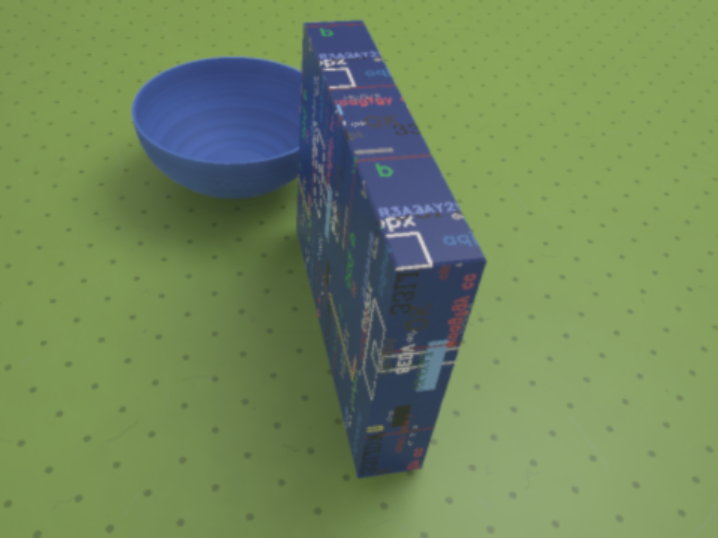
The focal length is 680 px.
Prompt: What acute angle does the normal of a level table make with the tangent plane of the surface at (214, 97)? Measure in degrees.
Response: 31

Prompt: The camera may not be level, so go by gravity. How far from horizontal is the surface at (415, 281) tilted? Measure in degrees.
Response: 90

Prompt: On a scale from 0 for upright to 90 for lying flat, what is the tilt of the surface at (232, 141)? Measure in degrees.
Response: 57

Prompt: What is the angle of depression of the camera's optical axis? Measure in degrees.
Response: 45

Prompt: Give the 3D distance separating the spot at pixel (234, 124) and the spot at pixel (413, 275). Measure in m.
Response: 0.278

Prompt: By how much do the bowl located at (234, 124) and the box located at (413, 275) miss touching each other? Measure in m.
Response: 0.006

